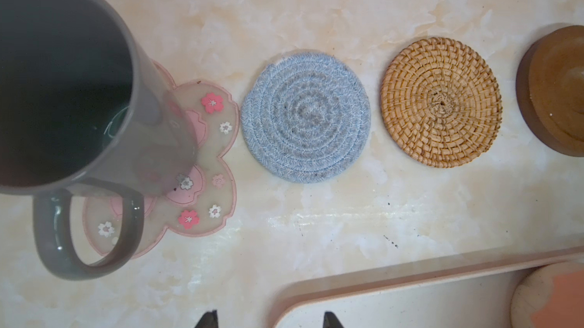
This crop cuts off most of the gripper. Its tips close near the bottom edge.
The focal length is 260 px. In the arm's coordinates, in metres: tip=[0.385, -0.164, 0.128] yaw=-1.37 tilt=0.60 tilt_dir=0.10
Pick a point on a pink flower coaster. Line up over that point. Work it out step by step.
Pink flower coaster: at (193, 210)
Where the gripper would land: (261, 263)
Offset right in the picture ~ -0.054 m
Offset up in the picture ~ 0.040 m
Picture right, in the arm's axes = (cos(yaw), sin(yaw)) = (cos(-1.37), sin(-1.37)) = (0.199, -0.980)
Picture up, in the arm's axes = (-sin(yaw), cos(yaw)) = (0.980, 0.199)
Move = offset right * picture right + offset up * picture up = -0.054 * (0.199, -0.980) + 0.040 * (0.980, 0.199) = (0.028, 0.061) m
Goal = tip + move = (0.385, -0.164) + (0.028, 0.061) = (0.413, -0.103) m
Distance to move = sqrt(0.028**2 + 0.061**2) = 0.067 m
Already lined up (within 0.02 m)? 0.067 >= 0.02, so no
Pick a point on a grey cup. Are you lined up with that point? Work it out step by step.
Grey cup: at (48, 110)
Where the gripper would land: (261, 263)
Offset right in the picture ~ -0.124 m
Offset up in the picture ~ 0.093 m
Picture right, in the arm's axes = (cos(yaw), sin(yaw)) = (cos(-1.37), sin(-1.37)) = (0.199, -0.980)
Picture up, in the arm's axes = (-sin(yaw), cos(yaw)) = (0.980, 0.199)
Move = offset right * picture right + offset up * picture up = -0.124 * (0.199, -0.980) + 0.093 * (0.980, 0.199) = (0.066, 0.140) m
Goal = tip + move = (0.385, -0.164) + (0.066, 0.140) = (0.451, -0.024) m
Distance to move = sqrt(0.066**2 + 0.140**2) = 0.155 m
Lined up (within 0.02 m)? 0.155 >= 0.02, so no
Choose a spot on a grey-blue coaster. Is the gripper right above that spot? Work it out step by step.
Grey-blue coaster: at (304, 108)
Where the gripper would land: (261, 263)
Offset right in the picture ~ 0.036 m
Offset up in the picture ~ 0.118 m
Picture right, in the arm's axes = (cos(yaw), sin(yaw)) = (cos(-1.37), sin(-1.37)) = (0.199, -0.980)
Picture up, in the arm's axes = (-sin(yaw), cos(yaw)) = (0.980, 0.199)
Move = offset right * picture right + offset up * picture up = 0.036 * (0.199, -0.980) + 0.118 * (0.980, 0.199) = (0.123, -0.012) m
Goal = tip + move = (0.385, -0.164) + (0.123, -0.012) = (0.508, -0.176) m
Distance to move = sqrt(0.123**2 + (-0.012)**2) = 0.124 m
Lined up (within 0.02 m)? 0.124 >= 0.02, so no
